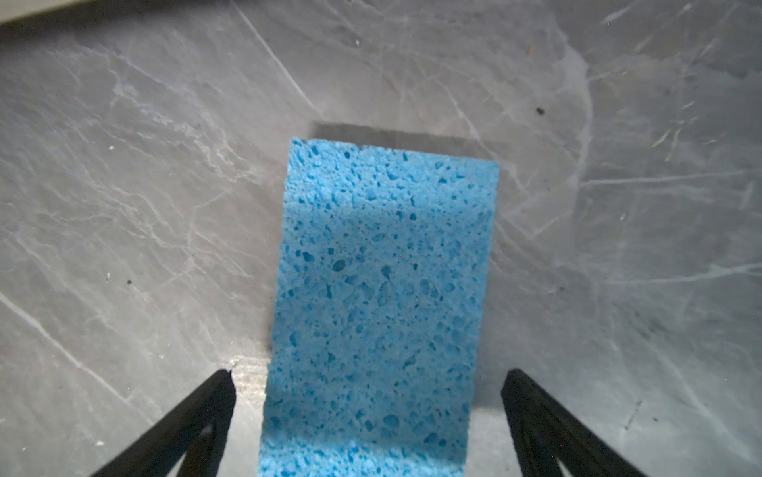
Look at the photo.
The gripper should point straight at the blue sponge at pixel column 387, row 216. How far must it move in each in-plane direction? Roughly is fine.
right by 1 cm, up by 5 cm
